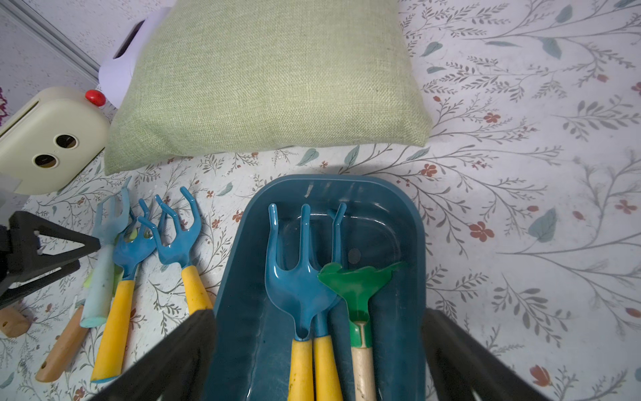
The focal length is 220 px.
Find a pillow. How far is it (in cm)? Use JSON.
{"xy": [265, 74], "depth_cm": 22.1}
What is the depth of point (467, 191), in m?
0.231
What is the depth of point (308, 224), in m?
0.221
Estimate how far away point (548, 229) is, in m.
0.199
